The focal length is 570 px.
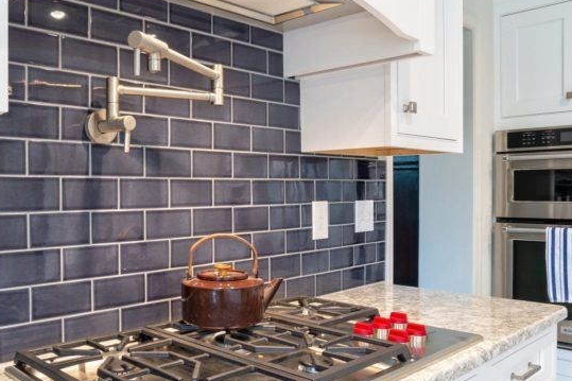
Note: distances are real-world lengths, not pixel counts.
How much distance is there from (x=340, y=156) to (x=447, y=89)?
0.41 m

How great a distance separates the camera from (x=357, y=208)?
2.14 metres

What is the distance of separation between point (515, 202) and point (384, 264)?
3.59ft

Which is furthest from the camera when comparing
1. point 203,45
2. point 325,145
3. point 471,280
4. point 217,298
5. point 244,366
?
point 471,280

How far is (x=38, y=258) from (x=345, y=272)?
3.87 ft

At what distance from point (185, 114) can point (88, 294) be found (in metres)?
0.53

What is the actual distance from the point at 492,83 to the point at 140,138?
237 centimetres

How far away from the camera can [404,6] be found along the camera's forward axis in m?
1.48

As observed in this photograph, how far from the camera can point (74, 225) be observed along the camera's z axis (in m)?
1.23

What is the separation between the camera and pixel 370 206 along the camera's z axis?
2205mm

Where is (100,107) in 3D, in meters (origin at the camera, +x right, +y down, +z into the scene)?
(-0.43, -0.19, 1.29)

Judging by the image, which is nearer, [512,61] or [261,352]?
[261,352]

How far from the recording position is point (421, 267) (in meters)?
3.22

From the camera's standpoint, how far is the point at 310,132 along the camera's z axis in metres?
1.88

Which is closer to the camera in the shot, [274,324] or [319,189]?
[274,324]

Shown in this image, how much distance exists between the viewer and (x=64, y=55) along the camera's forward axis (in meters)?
1.22

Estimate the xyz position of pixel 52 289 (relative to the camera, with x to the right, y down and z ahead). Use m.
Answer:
(-0.51, 0.21, 1.18)

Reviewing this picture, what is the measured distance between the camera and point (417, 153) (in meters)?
2.03

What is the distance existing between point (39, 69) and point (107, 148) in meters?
0.23

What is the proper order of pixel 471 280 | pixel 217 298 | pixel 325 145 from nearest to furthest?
pixel 217 298 < pixel 325 145 < pixel 471 280

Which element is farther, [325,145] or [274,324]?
[325,145]

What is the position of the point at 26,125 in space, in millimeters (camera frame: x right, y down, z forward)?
(-541, -135, 1147)

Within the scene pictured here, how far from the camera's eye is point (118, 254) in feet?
4.33
